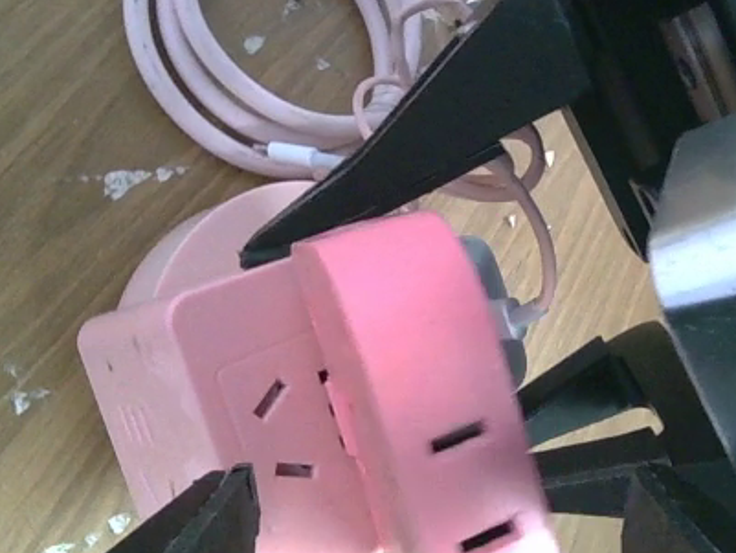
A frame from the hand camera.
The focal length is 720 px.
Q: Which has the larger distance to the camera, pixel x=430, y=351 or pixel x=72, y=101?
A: Pixel x=72, y=101.
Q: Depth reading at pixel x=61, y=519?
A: 7.7 inches.
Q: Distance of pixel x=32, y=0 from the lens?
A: 8.4 inches.
